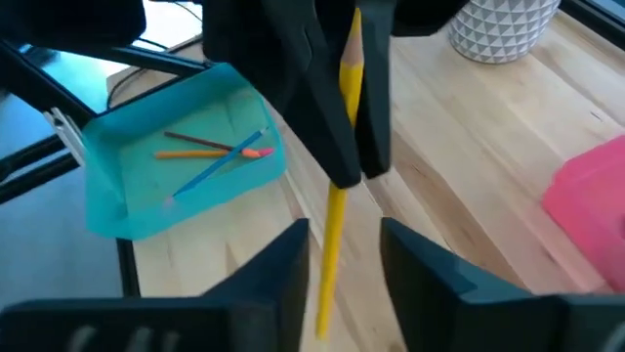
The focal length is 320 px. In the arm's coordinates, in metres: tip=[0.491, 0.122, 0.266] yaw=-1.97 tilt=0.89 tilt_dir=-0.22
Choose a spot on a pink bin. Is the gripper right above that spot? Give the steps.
Pink bin: pixel (598, 200)
Where the gripper would land: (382, 314)
Error right in the image ≈ 0.252 m
Error up in the image ≈ 0.114 m
Image right, in the arm's axes = (cos(yaw), sin(yaw)) = (cos(-1.97), sin(-1.97)) = (-0.389, -0.921)
Image up, in the arm's axes = (-sin(yaw), cos(yaw)) = (0.921, -0.389)
Move = error right × image right + error up × image up = 0.252 × (-0.389, -0.921) + 0.114 × (0.921, -0.389) = (0.007, -0.276) m
New position = tip + move = (0.491, 0.122) + (0.007, -0.276) = (0.498, -0.154) m
Length of the move = √(0.007² + (-0.276)²) = 0.276 m
Lined up (within 0.02 m)? 0.276 ≥ 0.02, so no
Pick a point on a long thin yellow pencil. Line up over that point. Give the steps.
Long thin yellow pencil: pixel (353, 65)
Where the gripper would land: (382, 314)
Error right in the image ≈ 0.007 m (as if seen from straight overhead; perspective puts the point's pixel left of the landing spot)
Error up in the image ≈ 0.039 m
Image right, in the arm's axes = (cos(yaw), sin(yaw)) = (cos(-1.97), sin(-1.97)) = (-0.389, -0.921)
Image up, in the arm's axes = (-sin(yaw), cos(yaw)) = (0.921, -0.389)
Move = error right × image right + error up × image up = 0.007 × (-0.389, -0.921) + 0.039 × (0.921, -0.389) = (0.033, -0.022) m
New position = tip + move = (0.491, 0.122) + (0.033, -0.022) = (0.524, 0.100) m
Length of the move = √(0.033² + (-0.022)²) = 0.040 m
Already lined up (within 0.02 m)? 0.040 ≥ 0.02, so no
